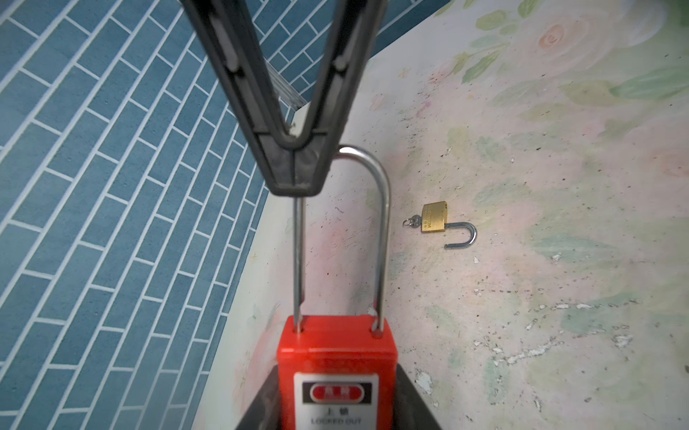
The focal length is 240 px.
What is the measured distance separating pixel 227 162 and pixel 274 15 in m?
0.355

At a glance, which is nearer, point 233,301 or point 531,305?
point 531,305

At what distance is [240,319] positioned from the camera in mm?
532

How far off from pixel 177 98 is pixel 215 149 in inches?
4.85

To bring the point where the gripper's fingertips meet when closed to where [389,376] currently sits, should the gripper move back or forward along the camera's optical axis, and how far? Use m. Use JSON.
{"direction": "back", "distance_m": 0.017}

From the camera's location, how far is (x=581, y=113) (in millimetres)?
240

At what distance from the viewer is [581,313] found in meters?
0.189

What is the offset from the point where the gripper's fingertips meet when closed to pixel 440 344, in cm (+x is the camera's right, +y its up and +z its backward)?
(10.9, -5.5, -15.4)

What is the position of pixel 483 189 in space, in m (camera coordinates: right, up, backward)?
(0.170, 0.049, -0.277)

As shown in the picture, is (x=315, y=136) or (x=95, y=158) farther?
(x=95, y=158)

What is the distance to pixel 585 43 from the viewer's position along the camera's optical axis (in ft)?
0.858

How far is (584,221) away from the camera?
20.9cm

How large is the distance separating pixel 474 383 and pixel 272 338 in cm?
32.4

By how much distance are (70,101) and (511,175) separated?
2.318ft

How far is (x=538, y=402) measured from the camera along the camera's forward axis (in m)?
0.187

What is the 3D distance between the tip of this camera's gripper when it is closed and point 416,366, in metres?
0.201

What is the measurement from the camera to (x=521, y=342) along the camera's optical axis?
20.7cm

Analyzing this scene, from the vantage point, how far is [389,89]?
0.473 metres

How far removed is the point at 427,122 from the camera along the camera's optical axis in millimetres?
372

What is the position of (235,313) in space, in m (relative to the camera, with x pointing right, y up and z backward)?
(-0.227, -0.168, -0.553)

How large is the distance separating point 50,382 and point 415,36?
87.2 cm

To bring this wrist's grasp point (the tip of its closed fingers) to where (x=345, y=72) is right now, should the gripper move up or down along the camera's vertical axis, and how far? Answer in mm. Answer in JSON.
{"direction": "up", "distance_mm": 86}

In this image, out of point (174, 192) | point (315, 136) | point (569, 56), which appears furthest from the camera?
point (174, 192)

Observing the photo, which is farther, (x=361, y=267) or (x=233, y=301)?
(x=233, y=301)

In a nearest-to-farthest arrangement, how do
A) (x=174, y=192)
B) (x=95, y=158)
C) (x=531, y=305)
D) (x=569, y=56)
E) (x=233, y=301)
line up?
(x=531, y=305)
(x=569, y=56)
(x=95, y=158)
(x=174, y=192)
(x=233, y=301)

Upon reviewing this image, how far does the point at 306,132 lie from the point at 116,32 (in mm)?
705

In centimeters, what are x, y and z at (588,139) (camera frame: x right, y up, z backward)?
(23.9, 8.5, -22.8)
